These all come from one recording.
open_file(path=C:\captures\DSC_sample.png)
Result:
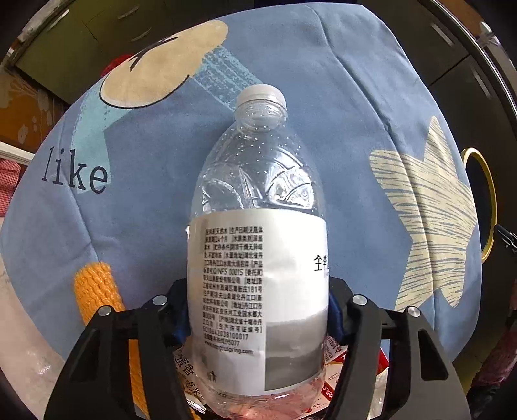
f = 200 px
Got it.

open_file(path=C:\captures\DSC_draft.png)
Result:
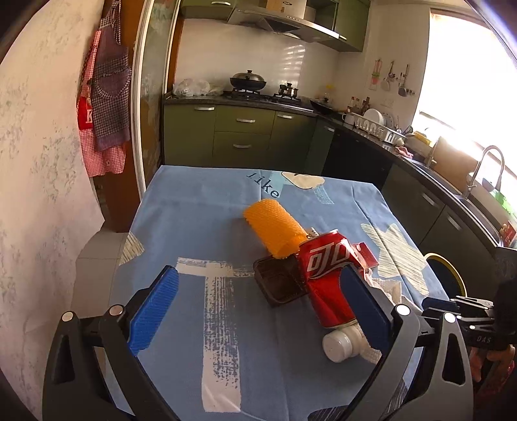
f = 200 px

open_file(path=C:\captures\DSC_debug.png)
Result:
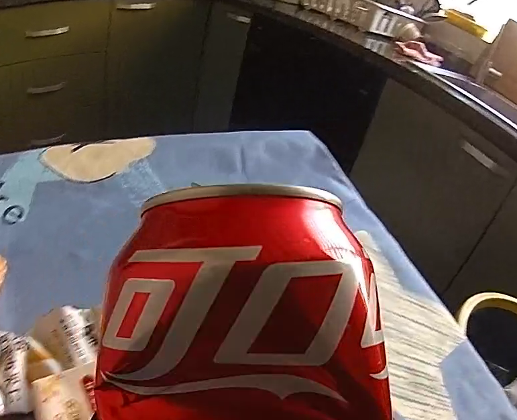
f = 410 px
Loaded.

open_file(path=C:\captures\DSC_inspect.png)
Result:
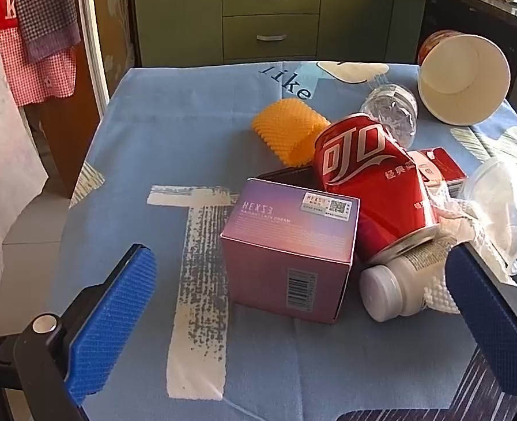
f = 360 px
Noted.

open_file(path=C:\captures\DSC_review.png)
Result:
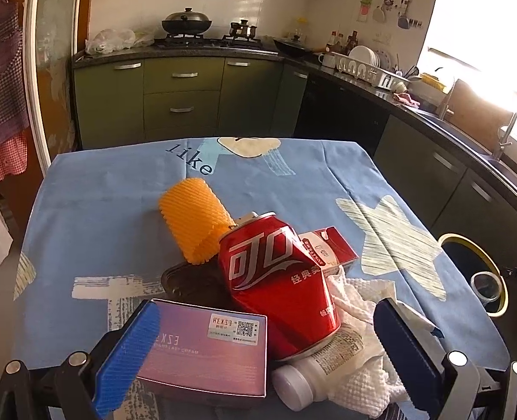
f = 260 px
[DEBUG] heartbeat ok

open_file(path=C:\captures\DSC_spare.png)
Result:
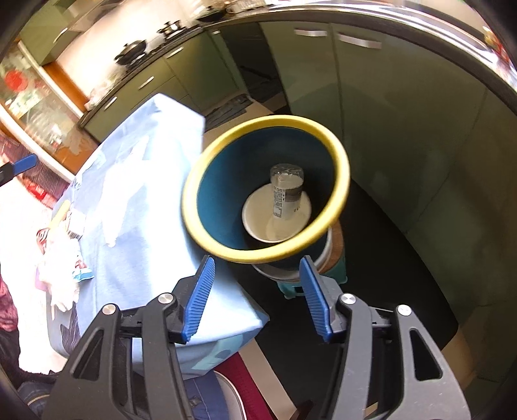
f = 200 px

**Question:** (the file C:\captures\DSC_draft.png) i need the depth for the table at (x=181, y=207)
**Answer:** It's 35.3 centimeters away.

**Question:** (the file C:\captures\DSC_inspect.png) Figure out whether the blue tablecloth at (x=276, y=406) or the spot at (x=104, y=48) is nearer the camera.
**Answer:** Looks like the blue tablecloth at (x=276, y=406).

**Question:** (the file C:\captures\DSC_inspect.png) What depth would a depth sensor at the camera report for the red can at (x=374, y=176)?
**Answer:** I'd estimate 25.0 centimeters.

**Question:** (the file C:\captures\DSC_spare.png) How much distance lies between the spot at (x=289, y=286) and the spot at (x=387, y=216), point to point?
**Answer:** 52.9 centimeters

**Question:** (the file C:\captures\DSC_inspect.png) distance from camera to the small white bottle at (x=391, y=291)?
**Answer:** Close to 21.6 centimeters.

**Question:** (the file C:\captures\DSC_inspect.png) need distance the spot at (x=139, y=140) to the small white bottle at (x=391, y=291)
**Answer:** Around 32.3 centimeters.

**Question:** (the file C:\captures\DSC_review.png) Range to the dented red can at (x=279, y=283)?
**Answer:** Approximately 19.1 centimeters.

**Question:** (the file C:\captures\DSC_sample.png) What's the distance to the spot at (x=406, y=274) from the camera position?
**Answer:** Somewhere near 12.4 centimeters.

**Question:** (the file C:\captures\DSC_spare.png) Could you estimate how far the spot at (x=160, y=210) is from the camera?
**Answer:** 24.2 centimeters or so.

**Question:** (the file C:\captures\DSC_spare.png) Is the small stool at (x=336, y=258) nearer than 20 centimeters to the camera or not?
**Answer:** No

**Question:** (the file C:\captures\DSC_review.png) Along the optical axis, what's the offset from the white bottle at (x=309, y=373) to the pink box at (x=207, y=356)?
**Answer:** Close to -2.9 centimeters.

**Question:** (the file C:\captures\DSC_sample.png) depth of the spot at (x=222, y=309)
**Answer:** 6.7 centimeters or so.

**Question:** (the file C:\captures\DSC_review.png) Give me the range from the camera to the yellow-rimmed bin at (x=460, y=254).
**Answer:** Maybe 49.4 centimeters.

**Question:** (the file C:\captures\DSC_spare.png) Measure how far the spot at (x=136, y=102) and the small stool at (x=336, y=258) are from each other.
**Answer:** My estimate is 170.2 centimeters.

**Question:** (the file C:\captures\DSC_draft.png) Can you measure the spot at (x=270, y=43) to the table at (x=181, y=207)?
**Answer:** Estimated: 200.5 centimeters.

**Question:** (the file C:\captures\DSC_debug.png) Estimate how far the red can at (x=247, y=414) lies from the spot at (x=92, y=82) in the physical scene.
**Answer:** It comes to 156.2 centimeters.

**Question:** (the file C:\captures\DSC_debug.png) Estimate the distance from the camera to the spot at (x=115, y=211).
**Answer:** Roughly 35.2 centimeters.

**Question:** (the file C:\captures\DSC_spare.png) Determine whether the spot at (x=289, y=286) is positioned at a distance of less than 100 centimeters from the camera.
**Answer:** Yes

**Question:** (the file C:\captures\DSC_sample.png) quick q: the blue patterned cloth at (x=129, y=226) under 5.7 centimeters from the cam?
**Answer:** No

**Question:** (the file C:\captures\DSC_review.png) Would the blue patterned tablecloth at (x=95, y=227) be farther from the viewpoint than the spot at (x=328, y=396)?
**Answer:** Yes

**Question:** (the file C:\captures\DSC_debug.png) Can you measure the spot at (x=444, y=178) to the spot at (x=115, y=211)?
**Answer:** About 75.9 centimeters, straight-line.

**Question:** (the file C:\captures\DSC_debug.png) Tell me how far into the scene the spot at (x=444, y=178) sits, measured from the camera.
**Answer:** I'd say 87.3 centimeters.

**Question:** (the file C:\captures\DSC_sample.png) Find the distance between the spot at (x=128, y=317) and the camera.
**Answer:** The depth is 6.7 centimeters.

